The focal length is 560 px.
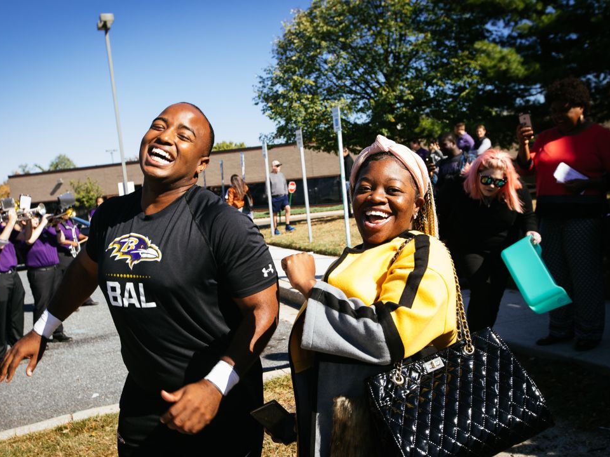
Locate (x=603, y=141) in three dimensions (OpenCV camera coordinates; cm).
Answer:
(246, -71, 475)

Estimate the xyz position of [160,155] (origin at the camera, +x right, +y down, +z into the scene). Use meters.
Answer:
(-0.57, -0.29, 2.20)

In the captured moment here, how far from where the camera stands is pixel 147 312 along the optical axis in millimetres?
2102

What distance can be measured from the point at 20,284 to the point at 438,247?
6809 mm

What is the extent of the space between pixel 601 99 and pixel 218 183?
35.1 metres

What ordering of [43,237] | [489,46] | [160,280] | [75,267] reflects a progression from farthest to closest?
[489,46] > [43,237] > [75,267] > [160,280]

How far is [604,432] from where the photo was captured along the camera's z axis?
3.71 metres

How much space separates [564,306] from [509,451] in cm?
202

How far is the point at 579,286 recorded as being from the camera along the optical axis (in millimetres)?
4952

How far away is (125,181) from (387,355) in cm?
1559

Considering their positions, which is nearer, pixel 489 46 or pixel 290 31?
pixel 489 46

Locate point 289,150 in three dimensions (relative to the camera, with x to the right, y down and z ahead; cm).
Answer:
(-127, -629, 4534)

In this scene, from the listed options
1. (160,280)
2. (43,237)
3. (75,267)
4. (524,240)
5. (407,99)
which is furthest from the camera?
(407,99)

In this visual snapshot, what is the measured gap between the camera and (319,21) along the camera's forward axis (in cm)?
2442

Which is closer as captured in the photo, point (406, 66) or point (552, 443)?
point (552, 443)

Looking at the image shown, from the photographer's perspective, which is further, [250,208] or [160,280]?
[250,208]

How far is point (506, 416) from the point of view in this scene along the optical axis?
5.52 ft

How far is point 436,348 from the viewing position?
5.97 ft

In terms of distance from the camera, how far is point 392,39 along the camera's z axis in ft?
79.5

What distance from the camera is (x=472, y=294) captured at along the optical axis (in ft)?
15.5

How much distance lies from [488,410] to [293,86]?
76.7ft

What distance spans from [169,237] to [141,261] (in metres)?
0.14

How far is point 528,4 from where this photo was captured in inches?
623
